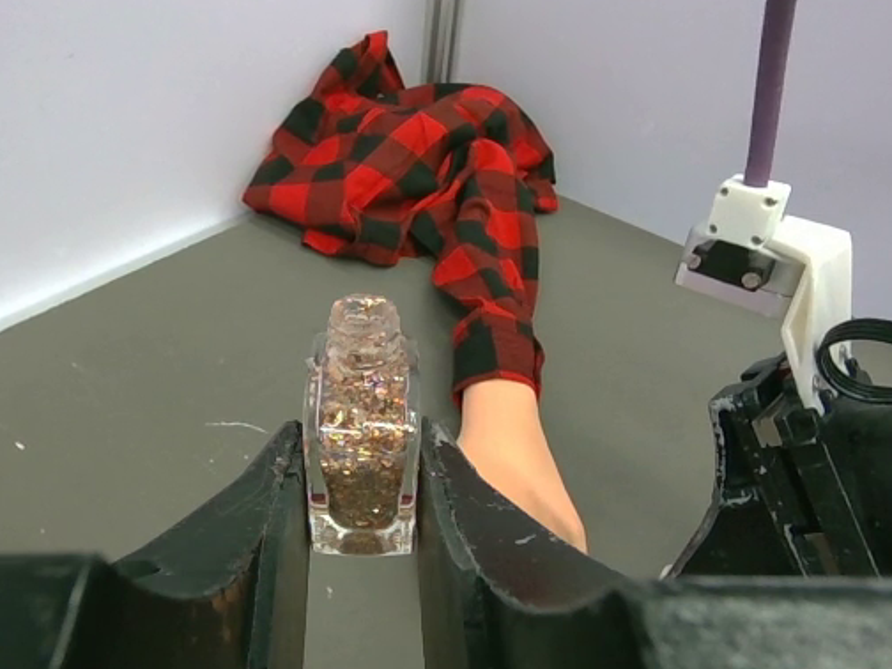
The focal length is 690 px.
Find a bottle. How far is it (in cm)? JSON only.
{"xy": [360, 406], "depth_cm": 11.6}
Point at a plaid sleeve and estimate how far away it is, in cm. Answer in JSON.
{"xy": [392, 172], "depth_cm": 59.5}
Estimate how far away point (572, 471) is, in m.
0.431
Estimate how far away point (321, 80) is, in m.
0.676
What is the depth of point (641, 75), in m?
0.626
